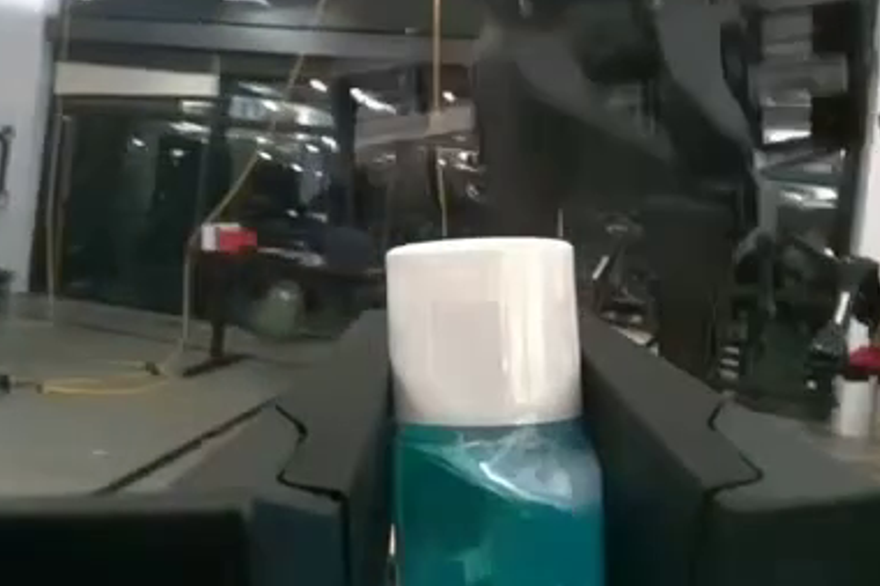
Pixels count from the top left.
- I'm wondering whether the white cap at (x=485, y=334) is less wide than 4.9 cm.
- yes
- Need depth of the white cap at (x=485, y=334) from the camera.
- The white cap at (x=485, y=334) sits about 8.2 cm away.
